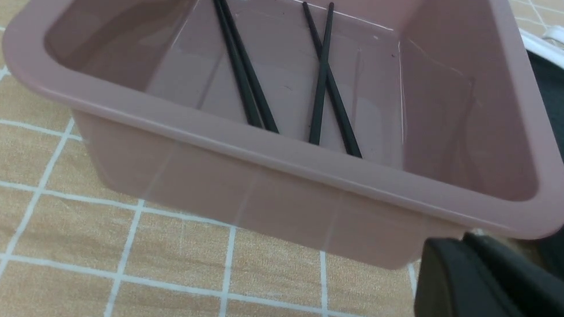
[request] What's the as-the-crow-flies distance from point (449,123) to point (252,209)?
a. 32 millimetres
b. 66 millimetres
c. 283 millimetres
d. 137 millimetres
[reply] d. 137 millimetres
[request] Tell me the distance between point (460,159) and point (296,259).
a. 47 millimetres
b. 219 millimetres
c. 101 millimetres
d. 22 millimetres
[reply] c. 101 millimetres
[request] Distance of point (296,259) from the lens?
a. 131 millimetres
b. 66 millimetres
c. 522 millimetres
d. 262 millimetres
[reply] d. 262 millimetres
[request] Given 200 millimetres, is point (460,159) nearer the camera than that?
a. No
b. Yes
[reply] a. No
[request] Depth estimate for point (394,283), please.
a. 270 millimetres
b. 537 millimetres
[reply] a. 270 millimetres
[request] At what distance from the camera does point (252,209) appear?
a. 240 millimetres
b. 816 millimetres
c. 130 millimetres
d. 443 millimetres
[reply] a. 240 millimetres
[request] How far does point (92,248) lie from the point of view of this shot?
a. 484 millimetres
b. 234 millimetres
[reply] b. 234 millimetres
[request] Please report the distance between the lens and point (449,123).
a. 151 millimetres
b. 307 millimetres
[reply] b. 307 millimetres
